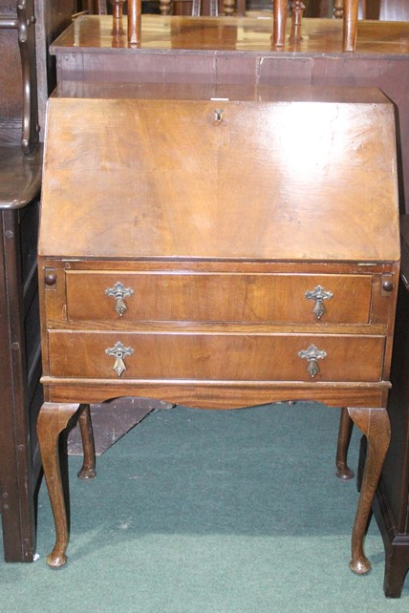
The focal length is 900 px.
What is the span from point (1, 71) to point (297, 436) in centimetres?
163

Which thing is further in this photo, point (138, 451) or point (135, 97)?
point (138, 451)

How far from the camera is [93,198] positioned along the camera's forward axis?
87.3 inches

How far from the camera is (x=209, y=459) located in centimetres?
314

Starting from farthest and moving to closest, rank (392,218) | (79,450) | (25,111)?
(79,450), (25,111), (392,218)

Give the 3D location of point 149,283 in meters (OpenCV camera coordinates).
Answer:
(-0.14, -0.06, 2.23)

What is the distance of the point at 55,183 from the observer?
222 cm

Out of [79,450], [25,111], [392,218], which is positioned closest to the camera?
[392,218]

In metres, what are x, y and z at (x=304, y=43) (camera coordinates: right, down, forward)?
(0.31, -0.81, 2.77)

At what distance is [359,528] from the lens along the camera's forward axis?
8.21 ft

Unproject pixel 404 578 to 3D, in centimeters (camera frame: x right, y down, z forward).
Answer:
(55, 75, 250)

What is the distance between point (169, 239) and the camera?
7.22 feet

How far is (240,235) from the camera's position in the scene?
2211 millimetres

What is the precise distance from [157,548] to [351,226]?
113 cm

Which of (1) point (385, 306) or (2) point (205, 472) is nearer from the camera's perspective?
(1) point (385, 306)

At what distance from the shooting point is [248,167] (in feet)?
7.38

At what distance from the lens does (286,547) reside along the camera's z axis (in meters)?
2.67

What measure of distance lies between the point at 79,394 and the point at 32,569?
582 millimetres

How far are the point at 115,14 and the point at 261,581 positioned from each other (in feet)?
6.00

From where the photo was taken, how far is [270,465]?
3.11 meters

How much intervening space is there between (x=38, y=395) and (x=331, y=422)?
120 cm

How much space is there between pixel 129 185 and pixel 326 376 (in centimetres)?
70

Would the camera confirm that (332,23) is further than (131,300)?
Yes
